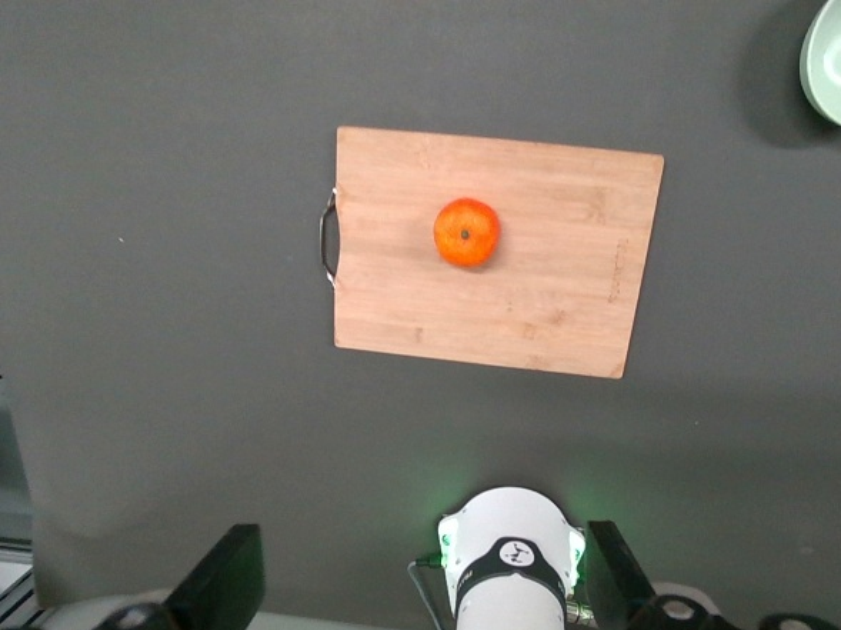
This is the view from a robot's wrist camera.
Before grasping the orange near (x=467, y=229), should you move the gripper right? yes
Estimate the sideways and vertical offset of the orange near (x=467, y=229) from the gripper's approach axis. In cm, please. Shift 1.6 cm right and 14.4 cm up.
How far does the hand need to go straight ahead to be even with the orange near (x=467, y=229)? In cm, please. Roughly 37.7 cm ahead of the tips.
